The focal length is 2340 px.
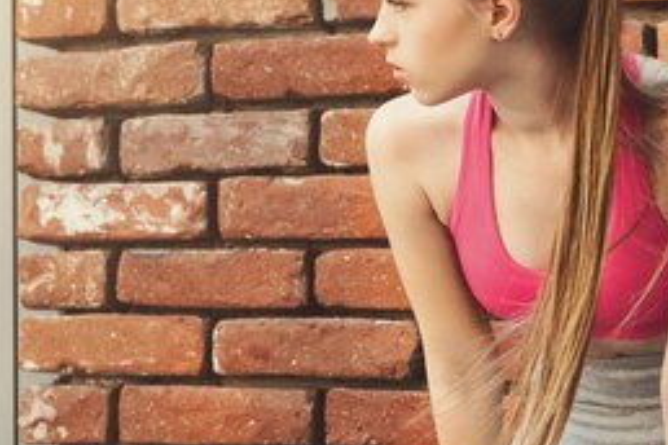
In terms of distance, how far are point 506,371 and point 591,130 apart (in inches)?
13.6

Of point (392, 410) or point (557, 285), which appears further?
point (392, 410)

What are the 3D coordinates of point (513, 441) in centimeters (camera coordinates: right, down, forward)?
(21, 26, 275)

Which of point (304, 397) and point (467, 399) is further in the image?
point (304, 397)

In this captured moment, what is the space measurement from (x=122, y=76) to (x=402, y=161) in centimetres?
77

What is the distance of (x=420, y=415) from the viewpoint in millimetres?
3232

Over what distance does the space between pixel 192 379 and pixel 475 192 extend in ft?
2.62

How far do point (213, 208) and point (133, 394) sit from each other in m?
0.30

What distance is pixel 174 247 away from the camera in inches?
133

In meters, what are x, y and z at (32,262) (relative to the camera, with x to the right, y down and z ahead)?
(-0.44, 0.06, 3.44)

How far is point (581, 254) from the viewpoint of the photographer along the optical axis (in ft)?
8.39

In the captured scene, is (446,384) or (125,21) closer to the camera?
(446,384)

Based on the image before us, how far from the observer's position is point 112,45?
11.3ft

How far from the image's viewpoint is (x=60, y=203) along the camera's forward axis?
343cm

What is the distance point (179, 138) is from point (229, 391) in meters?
0.37

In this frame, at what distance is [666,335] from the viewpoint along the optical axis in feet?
8.90

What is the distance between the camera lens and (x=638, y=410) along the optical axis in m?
2.80

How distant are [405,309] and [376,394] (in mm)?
126

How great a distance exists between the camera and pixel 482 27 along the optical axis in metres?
2.58

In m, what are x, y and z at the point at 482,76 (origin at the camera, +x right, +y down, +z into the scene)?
(0.17, -0.16, 2.62)

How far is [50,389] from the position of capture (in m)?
3.44
